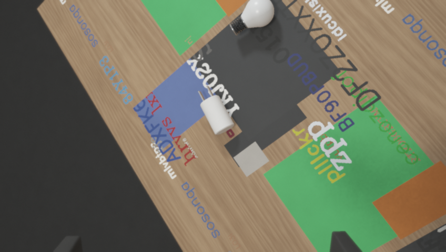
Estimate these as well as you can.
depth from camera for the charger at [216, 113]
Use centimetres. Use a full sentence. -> The estimated depth of the charger at [216, 113] from the camera is 39.1 centimetres.
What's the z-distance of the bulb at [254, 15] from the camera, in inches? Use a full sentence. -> The z-distance from the camera to the bulb at [254, 15] is 14.7 inches.
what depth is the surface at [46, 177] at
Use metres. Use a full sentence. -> The distance from the camera to the surface at [46, 177] is 1.585 metres.
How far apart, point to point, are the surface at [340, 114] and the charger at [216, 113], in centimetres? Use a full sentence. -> The Euclidean distance from the surface at [340, 114] to the charger at [216, 113] measures 14.4 centimetres.
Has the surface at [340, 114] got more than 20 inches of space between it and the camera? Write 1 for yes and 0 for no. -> 0
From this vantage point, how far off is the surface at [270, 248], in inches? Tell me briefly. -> The surface at [270, 248] sits 15.4 inches from the camera.
